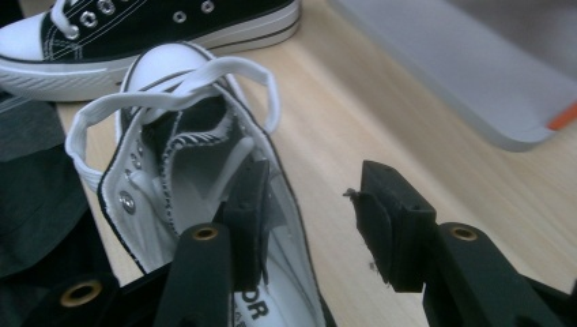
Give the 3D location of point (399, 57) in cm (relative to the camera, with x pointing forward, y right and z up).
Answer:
(24.8, 9.4, 8.9)

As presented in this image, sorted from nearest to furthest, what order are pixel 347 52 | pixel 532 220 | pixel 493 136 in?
pixel 532 220 → pixel 493 136 → pixel 347 52

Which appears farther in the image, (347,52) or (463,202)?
(347,52)

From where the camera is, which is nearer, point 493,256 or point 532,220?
point 493,256

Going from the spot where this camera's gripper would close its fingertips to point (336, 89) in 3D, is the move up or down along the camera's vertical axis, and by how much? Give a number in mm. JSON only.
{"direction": "up", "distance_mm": 66}

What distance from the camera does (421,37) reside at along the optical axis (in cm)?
25.6

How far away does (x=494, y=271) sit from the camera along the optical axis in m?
0.058

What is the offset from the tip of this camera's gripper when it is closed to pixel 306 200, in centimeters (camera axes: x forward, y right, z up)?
(8.0, 0.3, -1.8)

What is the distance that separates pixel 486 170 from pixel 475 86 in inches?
2.79

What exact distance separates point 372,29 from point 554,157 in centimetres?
16.9

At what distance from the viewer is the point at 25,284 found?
232 millimetres

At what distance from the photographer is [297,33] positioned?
0.274 m

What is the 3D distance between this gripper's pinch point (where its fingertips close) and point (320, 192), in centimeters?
8.5

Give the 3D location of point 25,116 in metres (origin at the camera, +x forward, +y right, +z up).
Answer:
(1.037, -0.928, 0.165)

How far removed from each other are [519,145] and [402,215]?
0.180 metres

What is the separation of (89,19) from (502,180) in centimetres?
30.2

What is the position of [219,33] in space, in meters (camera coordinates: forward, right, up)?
(0.238, -0.055, 0.105)

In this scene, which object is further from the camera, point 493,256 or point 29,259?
point 29,259

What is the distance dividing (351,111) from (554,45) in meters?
0.183

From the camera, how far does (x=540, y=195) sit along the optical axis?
0.187m

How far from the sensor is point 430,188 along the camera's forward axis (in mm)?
191

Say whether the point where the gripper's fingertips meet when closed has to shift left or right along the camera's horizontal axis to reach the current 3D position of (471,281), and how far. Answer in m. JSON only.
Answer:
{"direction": "right", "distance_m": 0.026}

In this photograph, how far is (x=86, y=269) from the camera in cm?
25.0

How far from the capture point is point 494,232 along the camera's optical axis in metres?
0.176

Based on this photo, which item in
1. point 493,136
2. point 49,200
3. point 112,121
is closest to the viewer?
point 493,136

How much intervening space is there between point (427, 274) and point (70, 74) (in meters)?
0.256

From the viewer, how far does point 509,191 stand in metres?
0.189
